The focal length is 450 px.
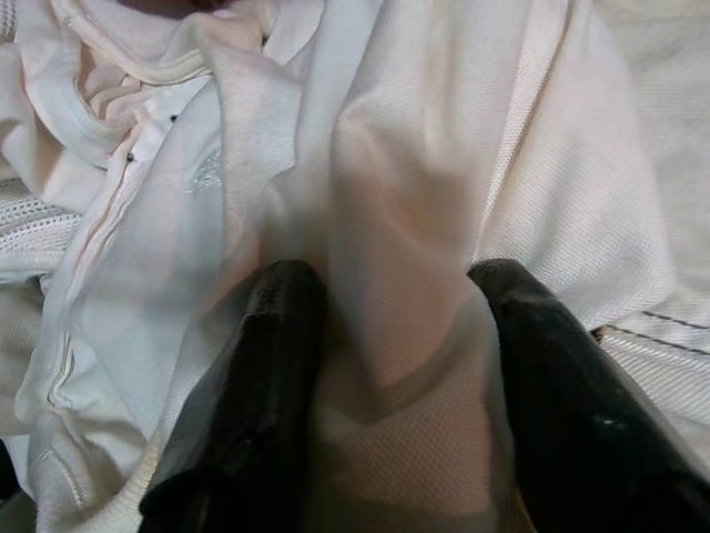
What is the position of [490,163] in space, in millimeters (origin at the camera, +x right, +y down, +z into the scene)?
(28, -20, 92)

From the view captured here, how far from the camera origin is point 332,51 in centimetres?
10.5

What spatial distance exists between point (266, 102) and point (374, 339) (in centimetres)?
7.3

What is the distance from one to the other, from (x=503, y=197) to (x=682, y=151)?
0.055m

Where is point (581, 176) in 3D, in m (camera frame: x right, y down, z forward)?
(0.049, -0.018, 0.097)

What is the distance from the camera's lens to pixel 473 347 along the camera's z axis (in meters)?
0.068

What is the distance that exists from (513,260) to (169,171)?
95mm

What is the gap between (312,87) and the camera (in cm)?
10.5

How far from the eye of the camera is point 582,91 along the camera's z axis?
10.3 centimetres

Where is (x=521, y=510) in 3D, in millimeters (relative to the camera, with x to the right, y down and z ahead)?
(24, 36, 64)

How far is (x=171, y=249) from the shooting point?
0.391 ft

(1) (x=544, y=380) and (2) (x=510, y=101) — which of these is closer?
(1) (x=544, y=380)

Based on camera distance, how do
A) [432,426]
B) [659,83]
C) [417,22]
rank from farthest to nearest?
[659,83] → [417,22] → [432,426]

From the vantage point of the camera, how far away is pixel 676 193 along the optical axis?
111mm

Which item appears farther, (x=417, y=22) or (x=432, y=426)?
(x=417, y=22)

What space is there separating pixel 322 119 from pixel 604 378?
0.243 feet

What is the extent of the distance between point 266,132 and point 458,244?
0.056m

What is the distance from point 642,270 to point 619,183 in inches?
0.77

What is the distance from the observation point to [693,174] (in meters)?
0.110

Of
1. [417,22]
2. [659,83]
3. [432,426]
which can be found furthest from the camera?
[659,83]

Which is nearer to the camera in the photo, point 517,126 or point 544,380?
point 544,380

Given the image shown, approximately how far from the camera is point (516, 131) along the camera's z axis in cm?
9.6

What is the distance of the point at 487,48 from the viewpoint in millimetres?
93
